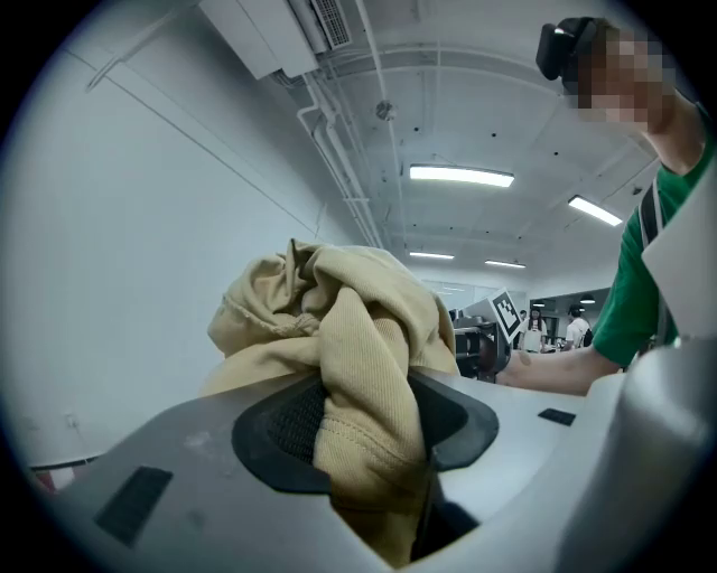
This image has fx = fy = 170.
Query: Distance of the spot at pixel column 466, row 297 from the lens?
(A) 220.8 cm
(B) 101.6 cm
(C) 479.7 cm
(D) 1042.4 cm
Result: C
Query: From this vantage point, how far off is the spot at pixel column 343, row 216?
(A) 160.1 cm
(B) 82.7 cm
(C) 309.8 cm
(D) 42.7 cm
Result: C
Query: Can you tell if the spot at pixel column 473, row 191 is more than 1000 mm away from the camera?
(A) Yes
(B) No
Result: A
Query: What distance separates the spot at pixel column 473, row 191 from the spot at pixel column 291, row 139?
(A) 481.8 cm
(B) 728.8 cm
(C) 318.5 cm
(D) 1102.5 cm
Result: C
